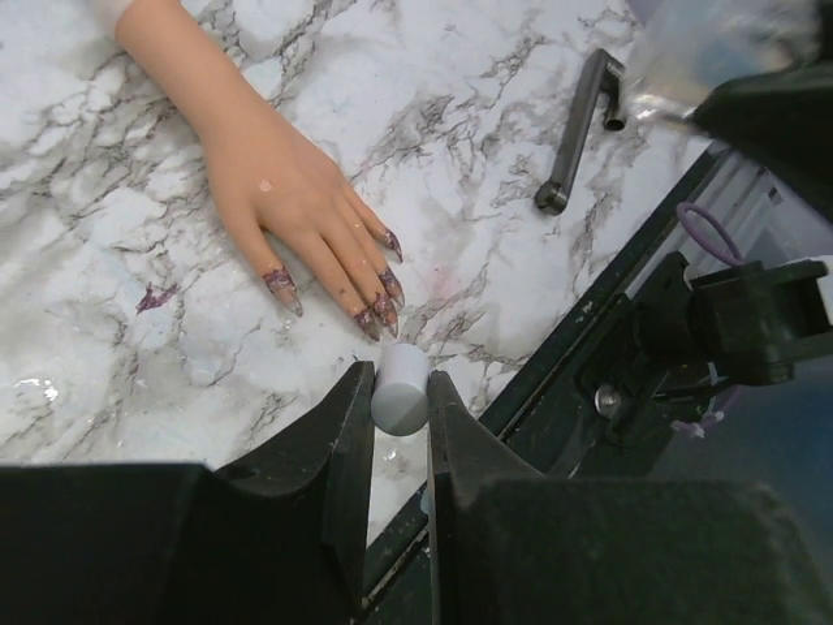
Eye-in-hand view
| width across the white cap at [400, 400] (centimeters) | 1.2 |
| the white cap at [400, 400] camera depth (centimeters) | 12.8 |
